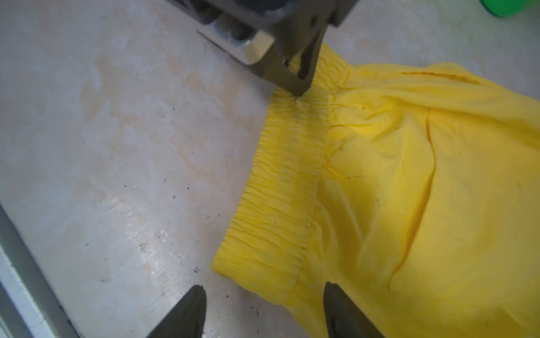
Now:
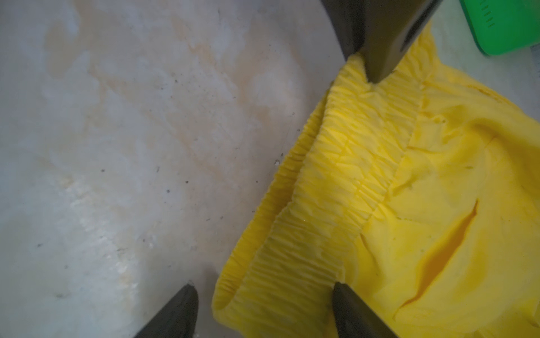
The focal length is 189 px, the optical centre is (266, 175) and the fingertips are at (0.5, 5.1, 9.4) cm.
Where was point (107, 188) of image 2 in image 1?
[129, 198]
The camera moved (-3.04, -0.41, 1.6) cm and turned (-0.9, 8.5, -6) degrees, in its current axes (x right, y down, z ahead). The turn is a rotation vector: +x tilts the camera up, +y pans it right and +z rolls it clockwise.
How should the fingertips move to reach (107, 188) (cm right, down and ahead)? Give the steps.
In image 1: (129, 198)
Lens distortion: small
Corrected for the turn = (129, 198) rotated by (0.9, -8.5, 6) degrees = (79, 180)
Disparity in x = 79 - 107 = -28 px
Pixels from centre = 79 - 266 = -187 px
Depth = (focal length * move right - pixels from centre * move ahead) / disparity = (189 * (-3.04) - (-187) * 1.6) / (-28) = (-574.56 - (-299.2)) / (-28) = -275.36 / (-28) = 9.8 cm
Right of the camera = (x - centre x) * depth / focal length = (107 - 266) * 9.8 / 189 = -8.2 cm
Down from the camera = (y - centre y) * depth / focal length = (188 - 175) * 9.8 / 189 = 0.7 cm
Offset = (right, down, depth) - fingertips = (-8.2, 0.7, 9.8) - (0.5, 5.1, 9.4) = (-8.7, -4.4, 0.4) cm
Is that point where the fingertips would close? no
